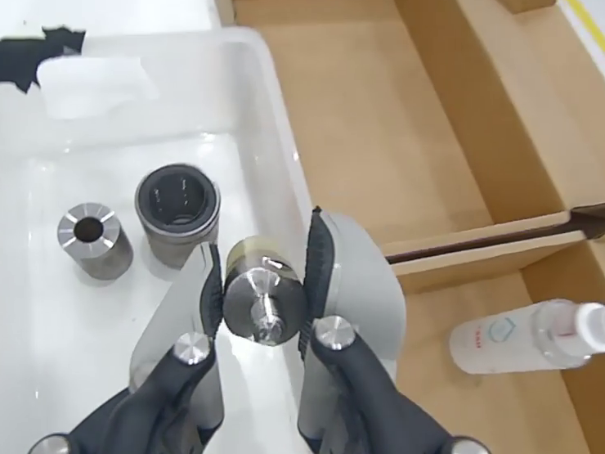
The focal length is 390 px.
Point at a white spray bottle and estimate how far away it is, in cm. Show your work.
Pixel: (546, 337)
Opposite edges: (550, 300), (556, 369)
Apparent size = √((556 - 550)² + (369 - 300)²) = 69 px
Actual size ≈ 4.0 cm
Depth = focal length · actual size / apparent size = 390 · 4.0 / 69 = 22.6 cm
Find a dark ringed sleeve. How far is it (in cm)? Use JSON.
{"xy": [175, 210], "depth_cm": 26.9}
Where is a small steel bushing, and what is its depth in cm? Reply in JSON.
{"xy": [95, 238], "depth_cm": 25.7}
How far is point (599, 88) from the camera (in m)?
0.453
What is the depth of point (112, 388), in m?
0.263
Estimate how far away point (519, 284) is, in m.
0.332
